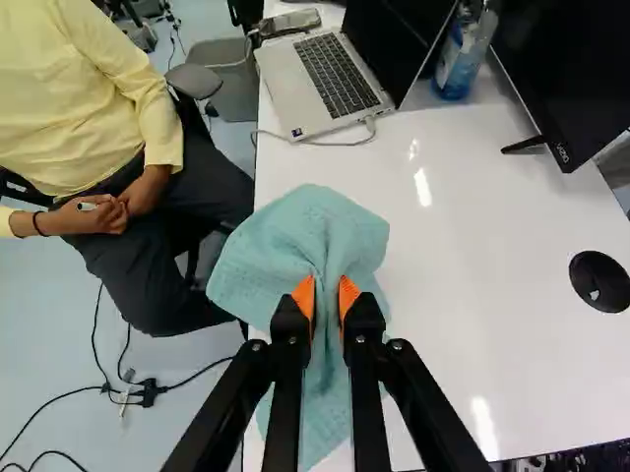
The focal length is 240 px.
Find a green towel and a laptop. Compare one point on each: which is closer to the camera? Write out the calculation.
Green towel: pixel (268, 265), depth: about 20.1 cm
Laptop: pixel (331, 79), depth: about 50.2 cm
Depths: 20.1 < 50.2
Closer to the camera: green towel
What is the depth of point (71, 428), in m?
0.967
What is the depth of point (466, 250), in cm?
34.9
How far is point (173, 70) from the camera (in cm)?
67.5
